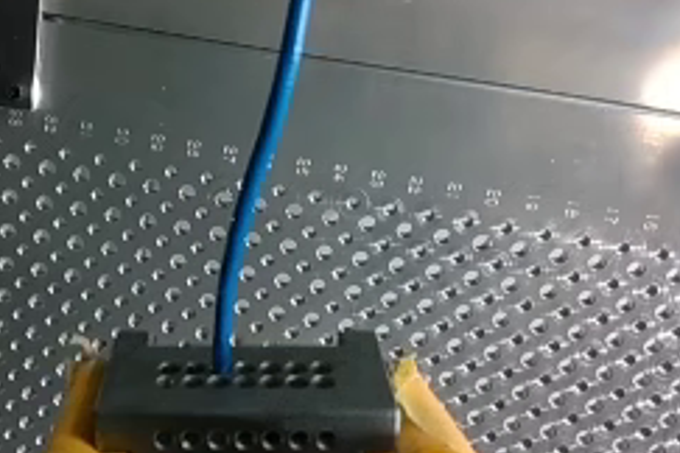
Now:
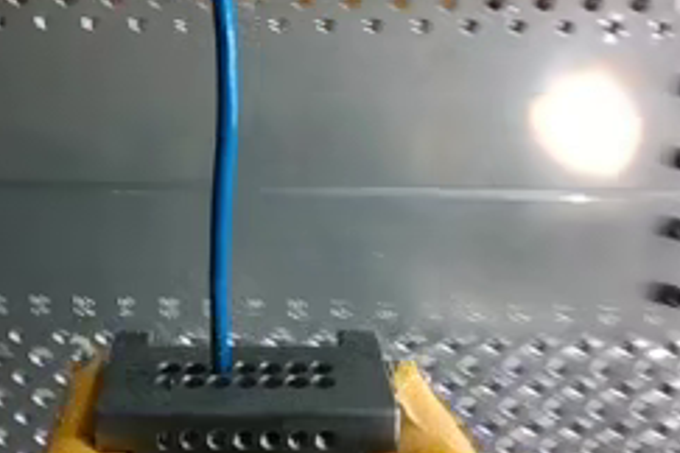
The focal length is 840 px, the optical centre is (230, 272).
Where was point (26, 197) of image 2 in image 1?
[273, 64]
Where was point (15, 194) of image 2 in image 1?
[264, 61]
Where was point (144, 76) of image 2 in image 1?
out of view
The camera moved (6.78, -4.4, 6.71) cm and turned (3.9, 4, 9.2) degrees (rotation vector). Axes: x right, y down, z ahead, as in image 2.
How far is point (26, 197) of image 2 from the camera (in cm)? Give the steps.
Match in image 1: (273, 64)
Lens distortion: small
With the camera's turn undone = (273, 64) rotated by (-3.9, -4, -9.2) degrees = (186, 124)
Shift in x = 186 - 26 = 160 px
Pixels from centre = 186 - 230 = -44 px
Depth = (focal length * move right - pixels from centre * move ahead) / shift = (840 * 6.78 - (-44) * 6.71) / 160 = (5695.2 - (-295.24)) / 160 = 5990.44 / 160 = 37.4 cm
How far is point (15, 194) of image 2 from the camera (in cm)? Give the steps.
Match in image 1: (264, 61)
Lens distortion: small
With the camera's turn undone = (264, 61) rotated by (-3.9, -4, -9.2) degrees = (176, 122)
Shift in x = 176 - 15 = 161 px
Pixels from centre = 176 - 230 = -54 px
Depth = (focal length * move right - pixels from centre * move ahead) / shift = (840 * 6.78 - (-54) * 6.71) / 161 = (5695.2 - (-362.34)) / 161 = 6057.54 / 161 = 37.6 cm
